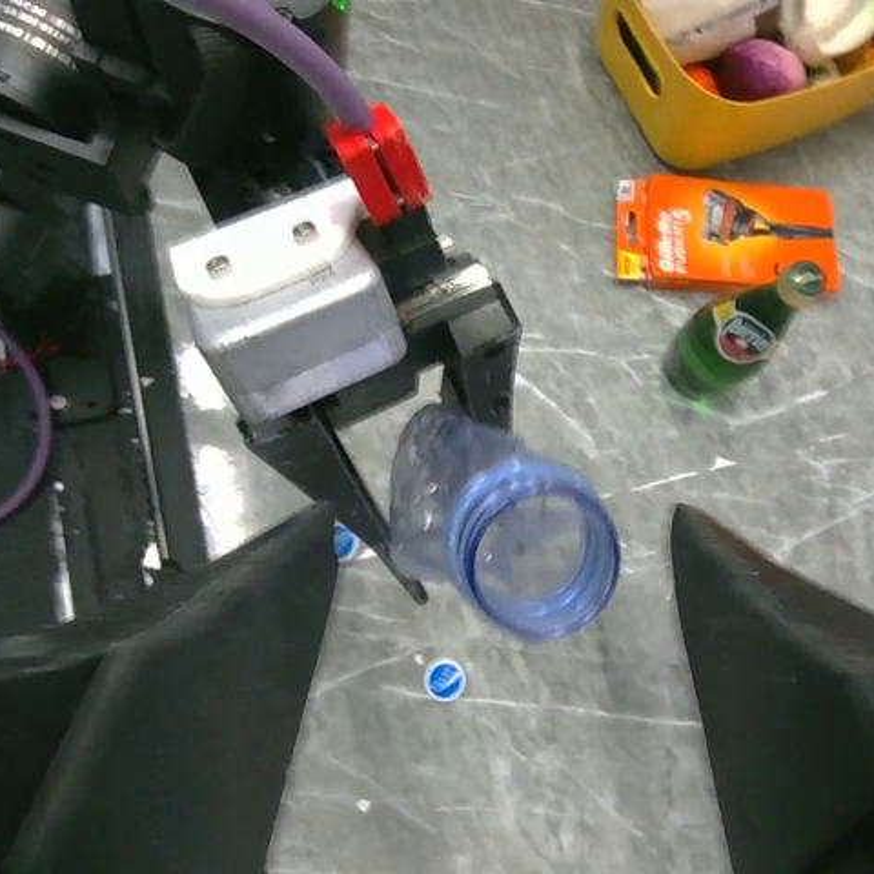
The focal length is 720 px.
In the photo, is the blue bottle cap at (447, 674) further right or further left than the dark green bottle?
Left.

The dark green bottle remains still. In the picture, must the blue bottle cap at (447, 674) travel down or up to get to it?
Up.

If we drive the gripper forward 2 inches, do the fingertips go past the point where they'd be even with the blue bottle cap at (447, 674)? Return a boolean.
False

